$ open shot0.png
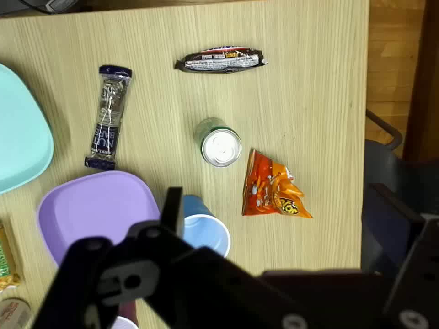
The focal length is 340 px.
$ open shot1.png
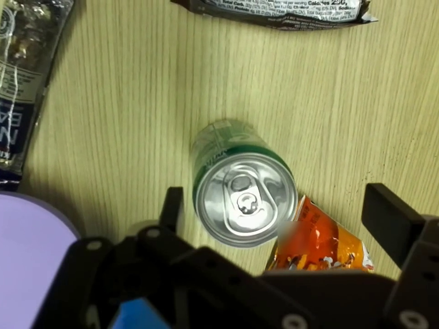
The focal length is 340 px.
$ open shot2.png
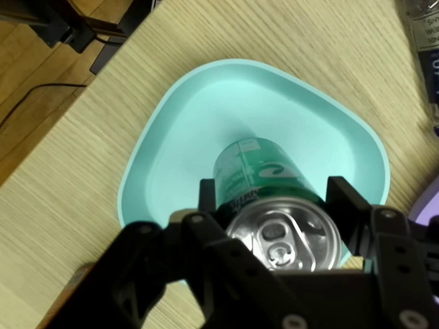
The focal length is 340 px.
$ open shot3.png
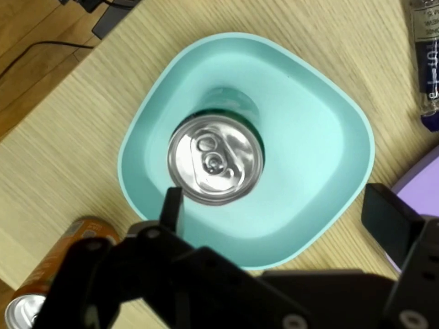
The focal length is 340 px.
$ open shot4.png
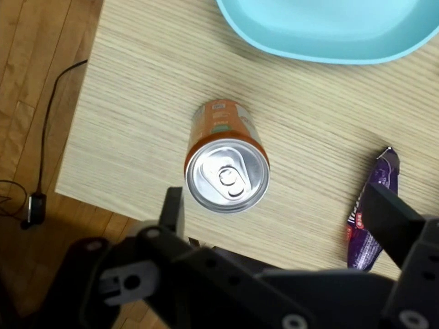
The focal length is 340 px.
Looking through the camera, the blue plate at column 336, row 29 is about 27.9 cm away.
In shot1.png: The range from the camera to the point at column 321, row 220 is 27.6 cm.
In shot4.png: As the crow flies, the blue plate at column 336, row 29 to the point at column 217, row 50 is 9.9 cm.
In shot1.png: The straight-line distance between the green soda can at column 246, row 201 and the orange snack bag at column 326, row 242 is 13.1 cm.
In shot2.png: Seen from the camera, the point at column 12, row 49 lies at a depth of 96.3 cm.
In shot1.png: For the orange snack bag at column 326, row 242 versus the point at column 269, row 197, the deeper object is the orange snack bag at column 326, row 242.
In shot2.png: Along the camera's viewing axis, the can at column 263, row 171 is 16.3 cm out.
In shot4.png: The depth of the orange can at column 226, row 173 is 21.2 cm.
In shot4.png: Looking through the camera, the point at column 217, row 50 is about 28.3 cm away.
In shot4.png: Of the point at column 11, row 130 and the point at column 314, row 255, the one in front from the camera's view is the point at column 314, row 255.
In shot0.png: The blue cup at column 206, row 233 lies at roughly 53.6 cm from the camera.
